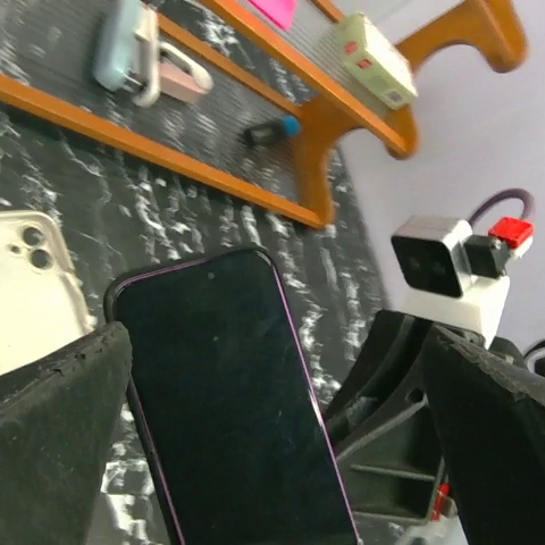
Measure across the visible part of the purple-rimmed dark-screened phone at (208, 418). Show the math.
True size ≈ 7.1 cm
Opposite edges: (142, 438), (312, 387)
Apparent size = √((312 - 142)² + (438 - 387)²) = 177 px
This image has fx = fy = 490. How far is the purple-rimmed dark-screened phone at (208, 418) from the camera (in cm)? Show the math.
Depth = focal length × true size / apparent size = 490 × 7.1 / 177 = 19.7 cm
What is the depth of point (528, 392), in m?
0.091
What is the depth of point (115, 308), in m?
0.194
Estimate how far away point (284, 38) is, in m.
0.422
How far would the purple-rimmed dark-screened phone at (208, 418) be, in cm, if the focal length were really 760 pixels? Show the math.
Depth = focal length × true size / apparent size = 760 × 7.1 / 177 = 30.5 cm
